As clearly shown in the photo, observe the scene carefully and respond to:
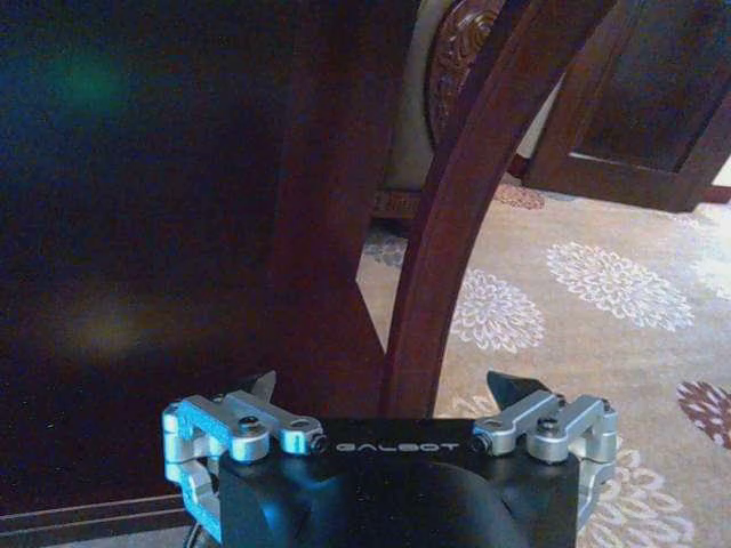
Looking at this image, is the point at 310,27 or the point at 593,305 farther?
the point at 593,305

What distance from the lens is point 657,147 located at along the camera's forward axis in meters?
1.89

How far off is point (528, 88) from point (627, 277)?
4.046ft

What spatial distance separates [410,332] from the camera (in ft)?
1.78

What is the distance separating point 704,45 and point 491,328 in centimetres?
152.3

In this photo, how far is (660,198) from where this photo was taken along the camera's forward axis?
6.597 feet

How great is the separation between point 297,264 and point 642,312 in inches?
39.16

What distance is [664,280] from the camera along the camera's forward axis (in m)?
1.44

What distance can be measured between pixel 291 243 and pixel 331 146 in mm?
194

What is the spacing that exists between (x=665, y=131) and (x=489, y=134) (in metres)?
1.90

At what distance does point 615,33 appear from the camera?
159.9 cm

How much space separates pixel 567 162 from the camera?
1852mm

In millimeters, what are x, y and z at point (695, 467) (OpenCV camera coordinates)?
(627, 357, 832)

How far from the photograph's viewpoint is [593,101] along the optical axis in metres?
1.73

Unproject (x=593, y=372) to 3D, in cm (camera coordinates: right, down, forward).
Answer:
(51.9, 21.3, 99.3)

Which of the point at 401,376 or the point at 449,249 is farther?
the point at 401,376

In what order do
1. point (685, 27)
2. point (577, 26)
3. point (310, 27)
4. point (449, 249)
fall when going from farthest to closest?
point (685, 27), point (310, 27), point (449, 249), point (577, 26)

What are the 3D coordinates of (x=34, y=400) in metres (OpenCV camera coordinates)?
(-0.440, 0.166, 0.598)

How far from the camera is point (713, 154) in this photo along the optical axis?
6.375ft

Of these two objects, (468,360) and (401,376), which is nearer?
(401,376)

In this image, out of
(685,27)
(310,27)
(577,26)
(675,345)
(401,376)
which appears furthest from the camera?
(685,27)

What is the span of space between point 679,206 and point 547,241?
1.05m

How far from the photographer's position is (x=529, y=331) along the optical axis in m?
1.07
